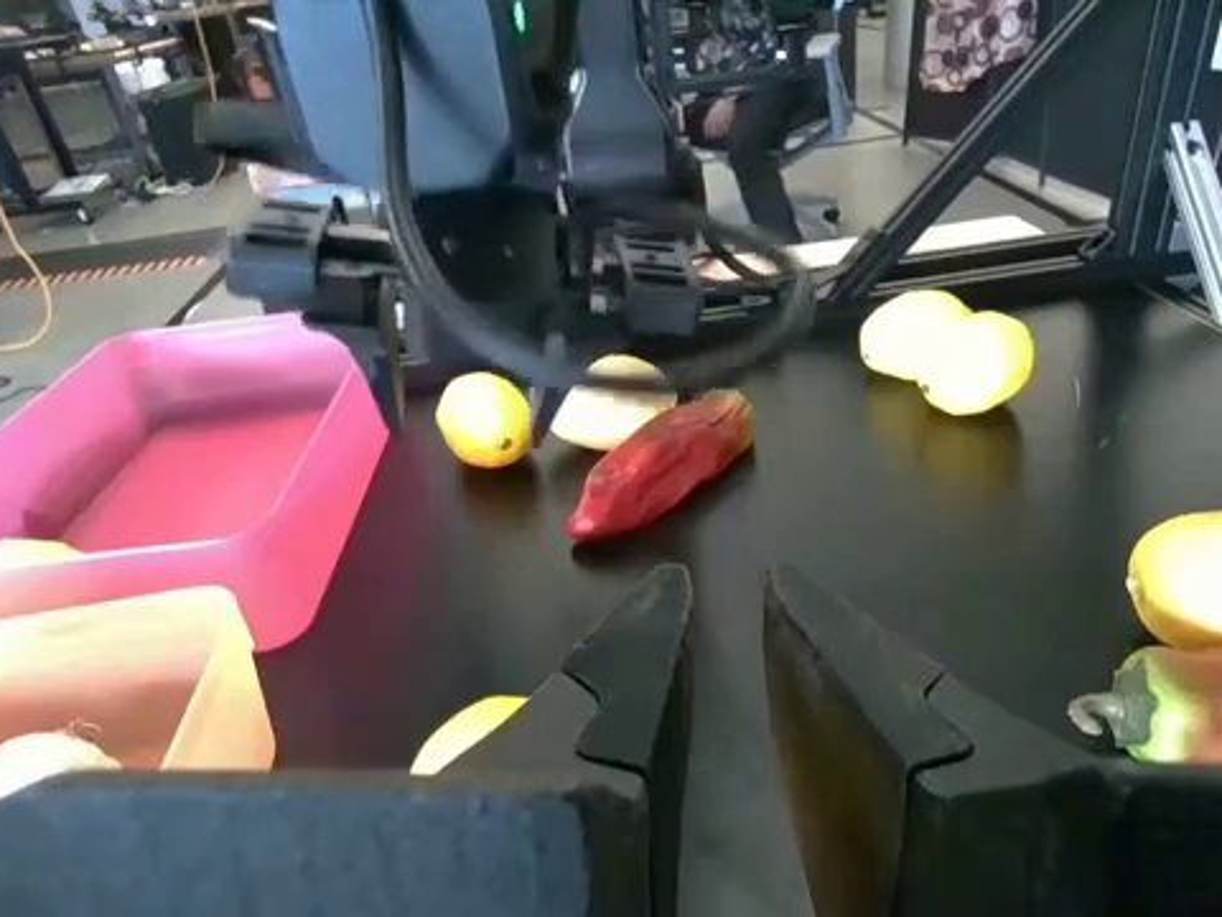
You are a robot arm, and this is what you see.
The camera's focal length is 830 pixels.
Any idea how wide the yellow lemon at (x=973, y=365) is?
(A) 13.5 centimetres
(B) 6.3 centimetres
(C) 29.3 centimetres
=> B
please estimate depth for the yellow lemon at (x=973, y=365)
(A) 139.3 centimetres
(B) 78.9 centimetres
(C) 44.7 centimetres
(D) 246.0 centimetres
=> C
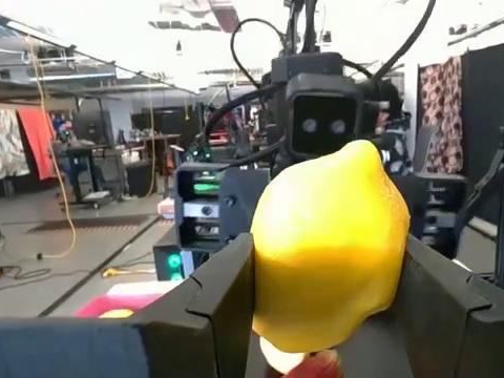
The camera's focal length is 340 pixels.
Any idea how wide the lemon at (x=332, y=215) is?
(A) 4.1 centimetres
(B) 2.3 centimetres
=> A
please estimate depth for the lemon at (x=332, y=215)
(A) 16.3 centimetres
(B) 8.9 centimetres
=> B
